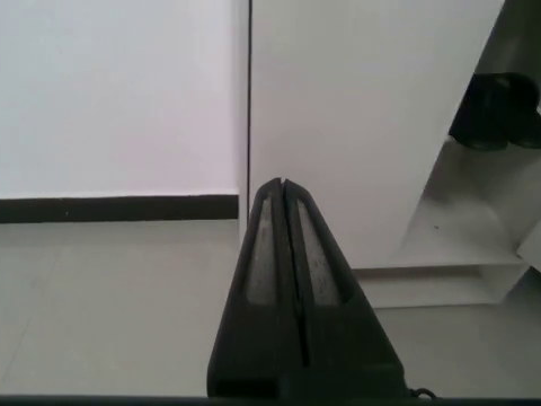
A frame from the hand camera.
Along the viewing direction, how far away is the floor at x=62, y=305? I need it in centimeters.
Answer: About 60.0 centimeters.
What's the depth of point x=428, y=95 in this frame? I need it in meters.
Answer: Around 0.378 meters.
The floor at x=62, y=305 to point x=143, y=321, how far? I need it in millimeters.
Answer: 147 millimeters
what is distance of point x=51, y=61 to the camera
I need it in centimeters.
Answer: It's about 53.1 centimeters away.
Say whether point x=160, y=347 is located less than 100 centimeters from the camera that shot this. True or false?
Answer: true
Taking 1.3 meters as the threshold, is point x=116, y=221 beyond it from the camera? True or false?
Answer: false
